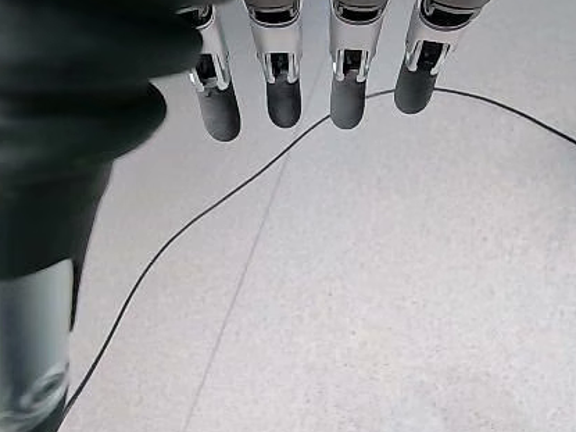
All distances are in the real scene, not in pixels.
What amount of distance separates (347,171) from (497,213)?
0.767 ft

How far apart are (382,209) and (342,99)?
0.47m

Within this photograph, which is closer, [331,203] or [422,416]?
[422,416]

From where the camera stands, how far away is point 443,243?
0.57 meters

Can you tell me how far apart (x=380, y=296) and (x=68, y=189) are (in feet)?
1.79

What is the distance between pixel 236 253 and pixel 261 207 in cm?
8.8

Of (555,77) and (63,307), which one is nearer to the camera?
(63,307)

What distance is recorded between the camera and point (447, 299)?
53.0 cm

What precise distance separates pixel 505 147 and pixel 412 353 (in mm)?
313

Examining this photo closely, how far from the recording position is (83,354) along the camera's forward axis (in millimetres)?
727

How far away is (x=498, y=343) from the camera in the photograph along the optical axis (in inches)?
18.98

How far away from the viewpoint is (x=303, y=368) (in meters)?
0.56

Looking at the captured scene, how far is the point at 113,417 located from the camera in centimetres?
64.5

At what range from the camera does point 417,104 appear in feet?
0.61

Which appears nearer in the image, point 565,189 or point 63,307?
point 63,307

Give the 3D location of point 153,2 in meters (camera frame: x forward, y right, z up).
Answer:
(0.050, -0.015, 0.024)

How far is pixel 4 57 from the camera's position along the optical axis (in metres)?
0.04

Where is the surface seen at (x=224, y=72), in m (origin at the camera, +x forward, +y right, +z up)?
(0.132, -0.019, 0.042)

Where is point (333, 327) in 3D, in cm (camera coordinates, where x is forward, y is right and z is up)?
(57.3, 6.1, -14.7)

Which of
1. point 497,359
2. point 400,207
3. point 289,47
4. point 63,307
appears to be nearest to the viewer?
point 63,307

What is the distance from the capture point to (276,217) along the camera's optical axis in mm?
710

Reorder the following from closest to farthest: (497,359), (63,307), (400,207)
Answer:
1. (63,307)
2. (497,359)
3. (400,207)

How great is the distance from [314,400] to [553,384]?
0.27 m
